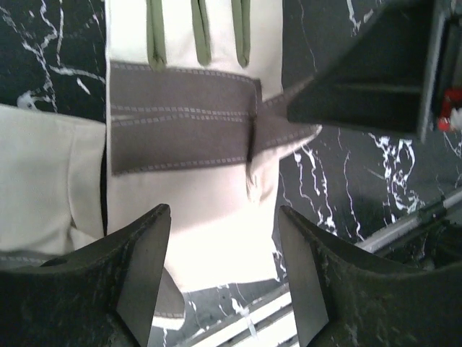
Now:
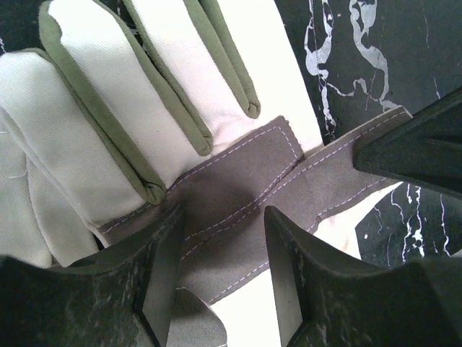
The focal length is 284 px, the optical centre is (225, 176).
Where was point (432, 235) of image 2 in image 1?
[343, 222]
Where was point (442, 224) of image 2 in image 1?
[352, 212]
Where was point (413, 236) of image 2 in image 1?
[326, 223]
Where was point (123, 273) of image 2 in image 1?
on the gripper
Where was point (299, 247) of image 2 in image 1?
on the gripper
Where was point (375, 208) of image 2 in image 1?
[286, 200]
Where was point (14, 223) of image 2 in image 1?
out of view
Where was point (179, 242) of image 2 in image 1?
on the gripper
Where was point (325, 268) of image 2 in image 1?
on the gripper
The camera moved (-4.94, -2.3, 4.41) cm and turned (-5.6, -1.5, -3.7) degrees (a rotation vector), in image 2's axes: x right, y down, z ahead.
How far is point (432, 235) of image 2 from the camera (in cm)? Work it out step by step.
Match in image 1: (343, 222)
Lens distortion: small
With the camera's turn undone = (343, 222) rotated by (5.6, 1.5, 3.7) degrees = (348, 202)
Parallax in x = 348 - 432 = -84 px
Pixels from centre = 348 - 225 = 123 px
Depth = (focal length * move right - pixels from centre * move ahead) / parallax = (284 * (-4.94) - 123 * 4.41) / (-84) = (-1402.96 - 542.43) / (-84) = -1945.39 / (-84) = 23.2 cm
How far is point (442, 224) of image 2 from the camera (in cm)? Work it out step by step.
Match in image 1: (352, 212)
Lens distortion: small
With the camera's turn undone = (352, 212) rotated by (5.6, 1.5, 3.7) degrees = (358, 193)
Parallax in x = 358 - 442 = -84 px
Pixels from centre = 358 - 225 = 133 px
Depth = (focal length * move right - pixels from centre * move ahead) / parallax = (284 * (-4.94) - 133 * 4.41) / (-84) = (-1402.96 - 586.53) / (-84) = -1989.49 / (-84) = 23.7 cm
